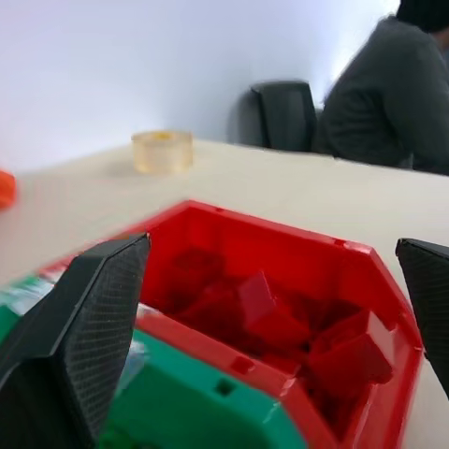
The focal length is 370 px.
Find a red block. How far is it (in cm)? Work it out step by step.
Position in the image: (352, 355)
Edge pixels: (314, 373), (392, 338)
Size in the image = sqrt((392 - 314)**2 + (373 - 338)**2) = 85 px
Physical size ~ 4.5 cm
Depth = focal length * physical size / size in the image = 370 * 4.5 / 85 = 19.6 cm
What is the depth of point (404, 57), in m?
0.848
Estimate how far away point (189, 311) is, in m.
0.253
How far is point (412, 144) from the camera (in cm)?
88.2
